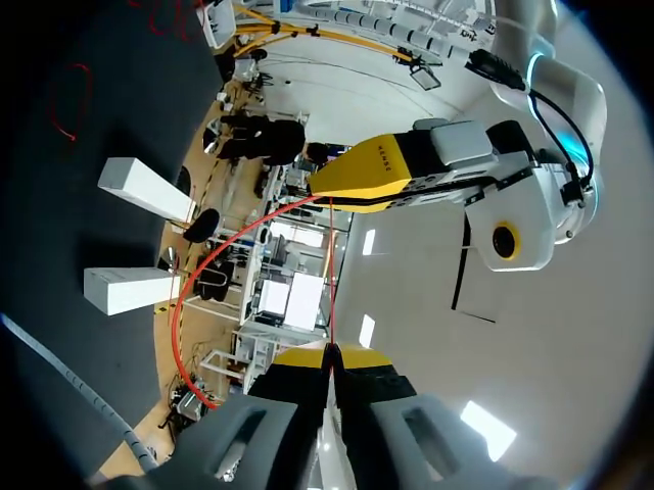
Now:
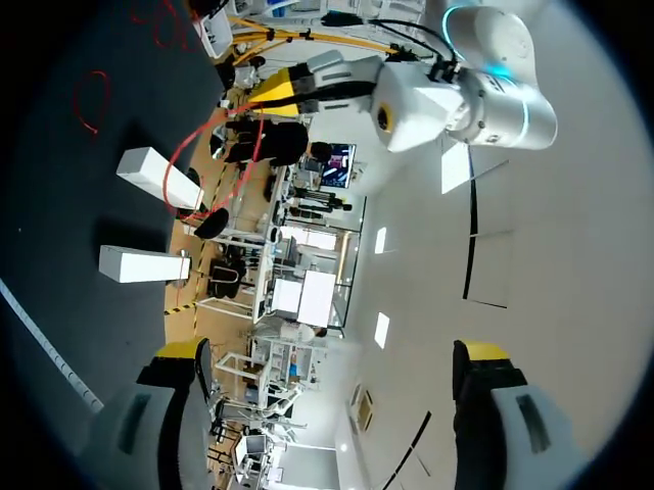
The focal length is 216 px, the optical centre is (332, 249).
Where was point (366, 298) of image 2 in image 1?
[352, 299]
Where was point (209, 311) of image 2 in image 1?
[197, 311]
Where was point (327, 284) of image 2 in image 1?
[315, 287]
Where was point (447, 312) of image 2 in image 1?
[434, 321]
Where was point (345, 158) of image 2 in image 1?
hidden
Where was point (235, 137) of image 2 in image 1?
[229, 132]
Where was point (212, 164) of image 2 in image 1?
[203, 159]
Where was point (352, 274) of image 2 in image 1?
[338, 273]
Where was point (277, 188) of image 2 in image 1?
[269, 187]
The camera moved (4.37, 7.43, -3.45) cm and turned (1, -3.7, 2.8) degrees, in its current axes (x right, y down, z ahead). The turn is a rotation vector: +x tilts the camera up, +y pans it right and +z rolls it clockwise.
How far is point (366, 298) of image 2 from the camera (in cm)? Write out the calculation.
Same point in image 1: (352, 299)
Lens distortion: small
With the camera's turn undone = (352, 299) rotated by (-1, 3.7, -2.8) degrees = (369, 302)
Shift in y = 302 - 298 = 4 px, too small to triangulate
Depth ≈ 517.9 cm
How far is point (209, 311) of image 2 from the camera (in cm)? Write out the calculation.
Same point in image 1: (197, 311)
Lens distortion: too large to triangulate
Depth ≈ 232.5 cm
